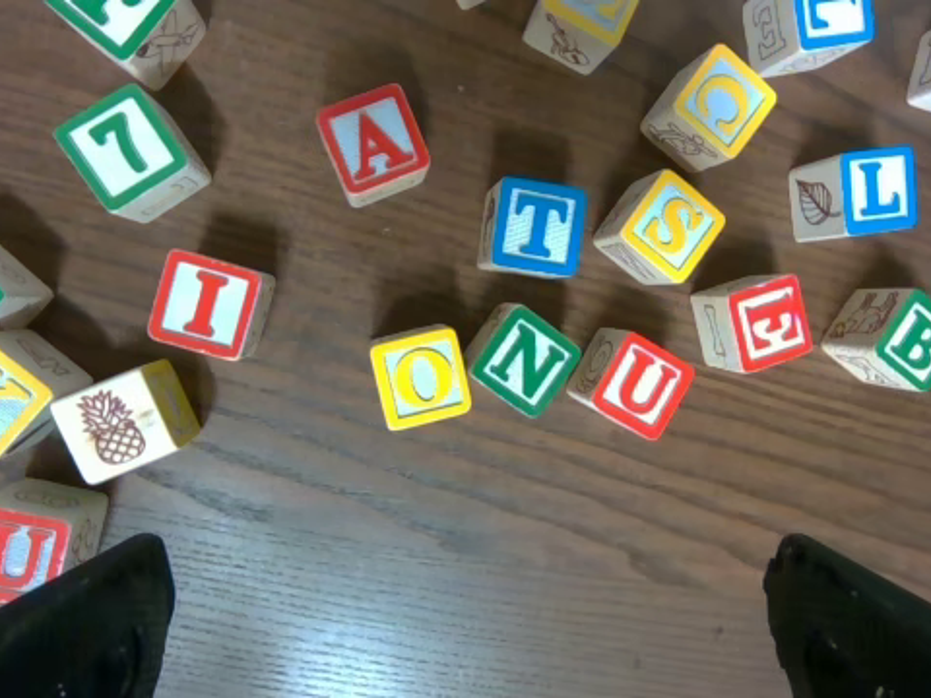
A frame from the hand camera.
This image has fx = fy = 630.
Input: closer to the fingertips — the yellow-faced cube at (417, 357) or the pineapple-picture cube at (125, 419)?
Output: yellow-faced cube
Input: Look at the yellow cube at (656, 235): is the yellow-faced cube at (417, 357) to its left or its right in the photo?
Output: left
Input: Assuming the yellow cube at (656, 235) stays put, should the yellow-faced cube at (417, 357) be carried down or up in the picture to reach it?
Output: up
